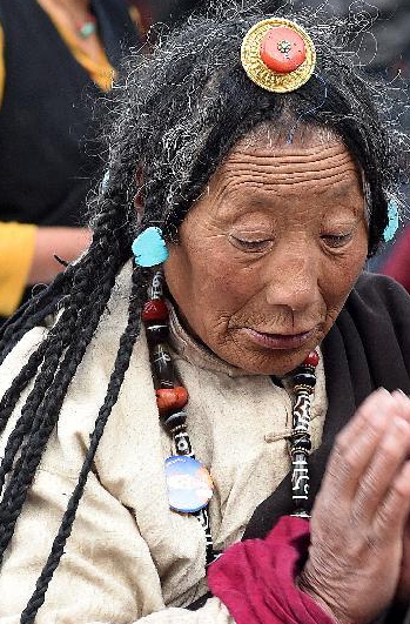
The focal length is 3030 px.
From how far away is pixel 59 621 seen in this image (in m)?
4.01

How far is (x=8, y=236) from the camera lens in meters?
6.38

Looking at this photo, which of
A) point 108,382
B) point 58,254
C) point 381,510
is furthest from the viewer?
point 58,254

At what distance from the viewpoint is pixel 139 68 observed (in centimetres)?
471

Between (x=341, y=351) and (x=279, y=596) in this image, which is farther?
(x=341, y=351)

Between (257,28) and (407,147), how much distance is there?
60 cm

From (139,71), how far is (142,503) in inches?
30.7

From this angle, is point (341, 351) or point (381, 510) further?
point (341, 351)

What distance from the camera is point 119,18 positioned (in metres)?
7.41

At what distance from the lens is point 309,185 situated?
4171 mm

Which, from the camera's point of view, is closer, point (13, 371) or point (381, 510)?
point (381, 510)

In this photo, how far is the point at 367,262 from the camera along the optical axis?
462 centimetres

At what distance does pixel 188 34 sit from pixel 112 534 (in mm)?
842

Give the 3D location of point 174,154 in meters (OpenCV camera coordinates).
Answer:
(-0.04, -0.22, 4.30)

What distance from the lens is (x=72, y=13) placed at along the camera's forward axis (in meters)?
6.97

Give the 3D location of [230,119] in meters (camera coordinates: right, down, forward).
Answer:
(0.04, -0.27, 4.21)

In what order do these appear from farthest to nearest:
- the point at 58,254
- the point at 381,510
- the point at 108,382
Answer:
the point at 58,254, the point at 108,382, the point at 381,510

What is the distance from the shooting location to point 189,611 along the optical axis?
3.94 m

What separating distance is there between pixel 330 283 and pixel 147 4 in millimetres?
10232

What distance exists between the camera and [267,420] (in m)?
4.53

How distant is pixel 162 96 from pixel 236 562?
821 mm

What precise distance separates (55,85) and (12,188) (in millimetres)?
243

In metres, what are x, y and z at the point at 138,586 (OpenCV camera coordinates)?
(-0.09, 0.38, 4.17)
